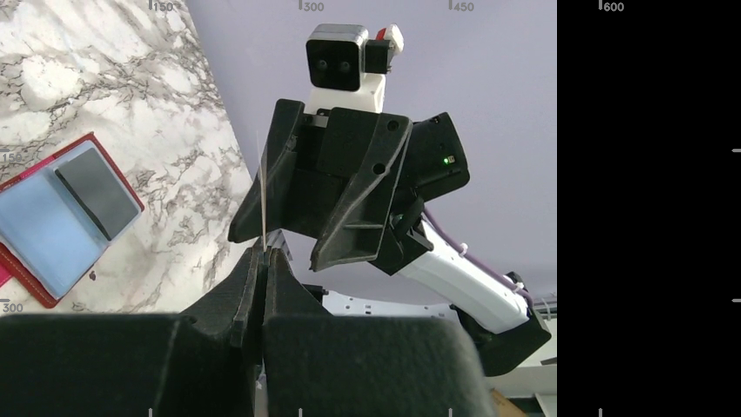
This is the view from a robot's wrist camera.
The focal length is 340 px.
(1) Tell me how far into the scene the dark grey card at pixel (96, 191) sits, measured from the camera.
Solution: 34.5 cm
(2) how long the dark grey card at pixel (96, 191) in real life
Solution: 8.4 cm
